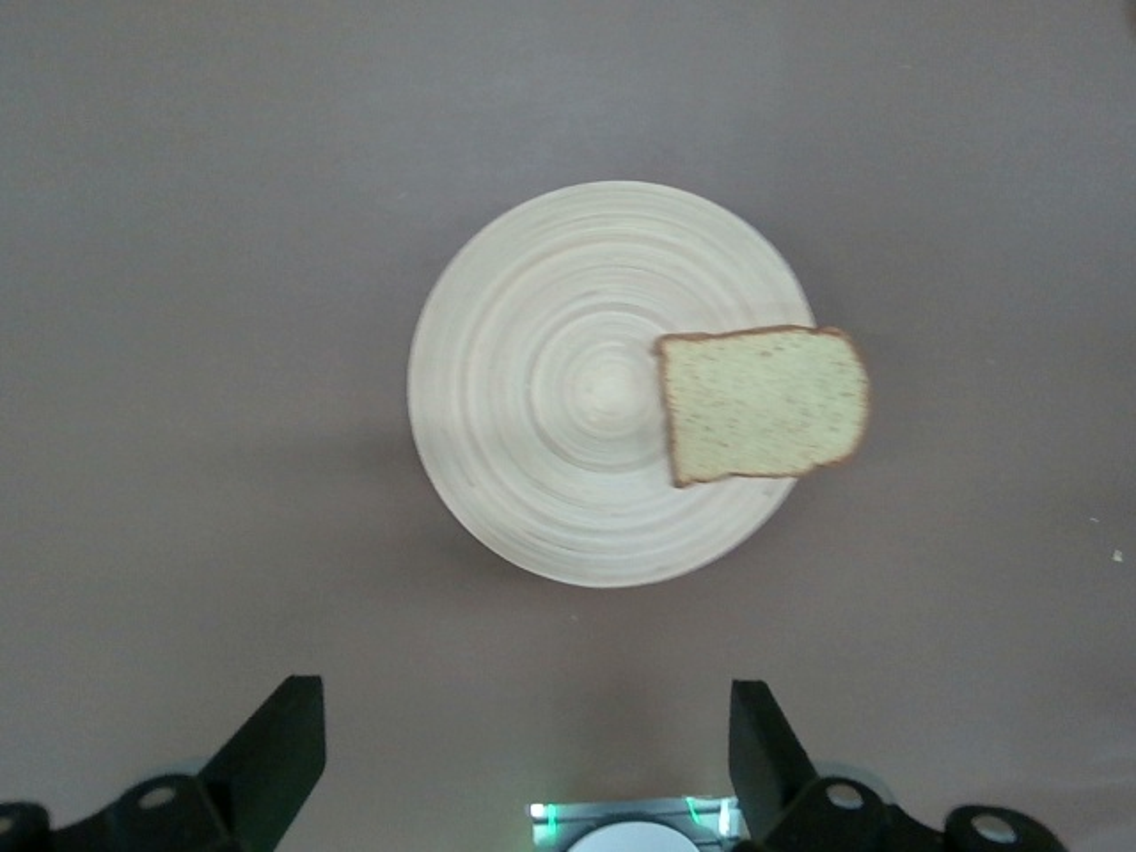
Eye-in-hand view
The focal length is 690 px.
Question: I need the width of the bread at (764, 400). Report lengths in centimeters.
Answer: 14.3 cm.

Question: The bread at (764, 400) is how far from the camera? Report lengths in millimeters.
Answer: 495 mm.

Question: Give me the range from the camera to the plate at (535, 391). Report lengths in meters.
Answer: 0.523 m.

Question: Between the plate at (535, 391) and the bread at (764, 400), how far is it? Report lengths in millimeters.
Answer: 169 mm.

